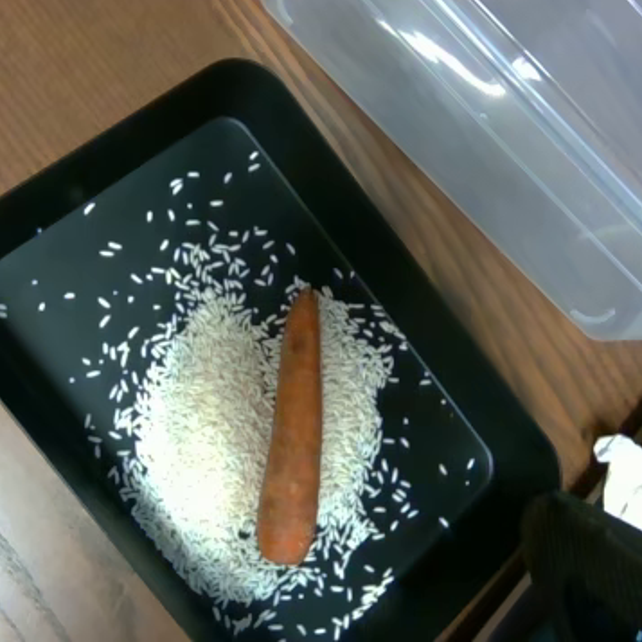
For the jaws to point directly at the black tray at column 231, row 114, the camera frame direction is up.
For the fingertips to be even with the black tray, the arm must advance ten inches.
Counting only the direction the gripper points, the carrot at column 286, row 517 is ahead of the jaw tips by five inches.
